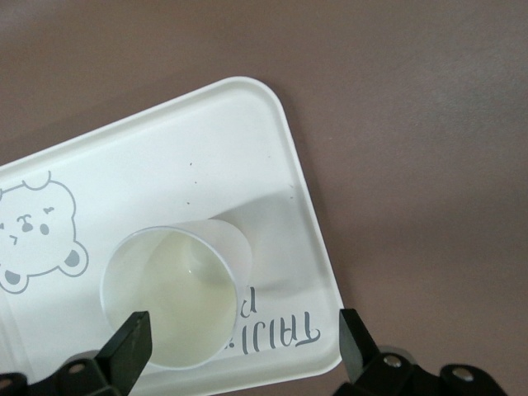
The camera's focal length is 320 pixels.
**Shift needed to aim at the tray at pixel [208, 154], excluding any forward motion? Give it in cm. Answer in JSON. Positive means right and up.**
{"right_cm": -3.1, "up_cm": 8.4}

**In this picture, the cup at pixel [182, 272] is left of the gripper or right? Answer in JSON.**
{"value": "left"}

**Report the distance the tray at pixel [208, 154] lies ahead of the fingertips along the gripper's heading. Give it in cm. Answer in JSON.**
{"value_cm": 8.4}

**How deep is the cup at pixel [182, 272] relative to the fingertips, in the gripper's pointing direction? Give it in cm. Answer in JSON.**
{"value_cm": 7.8}

